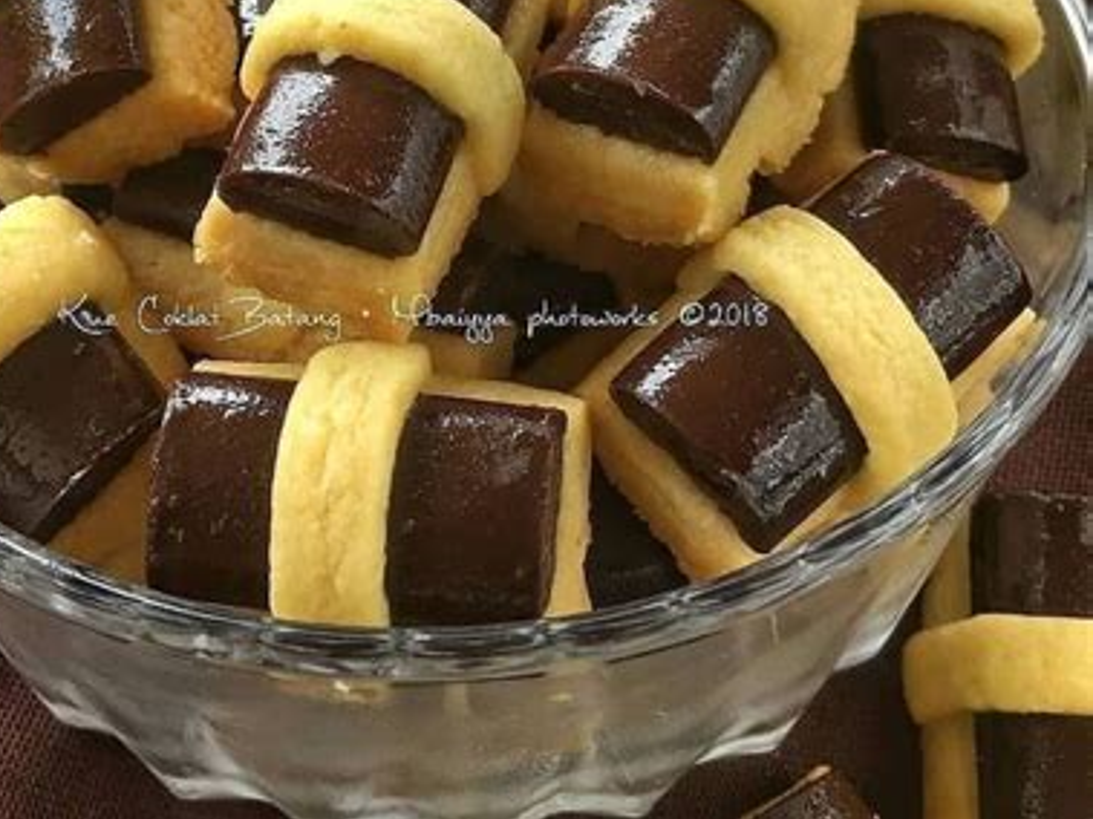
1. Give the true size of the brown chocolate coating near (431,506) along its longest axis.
I'd put the brown chocolate coating near (431,506) at 3.7 centimetres.
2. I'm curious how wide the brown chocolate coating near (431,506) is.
About 2.0 centimetres across.
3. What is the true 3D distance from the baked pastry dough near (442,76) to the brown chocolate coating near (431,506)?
Around 4.0 centimetres.
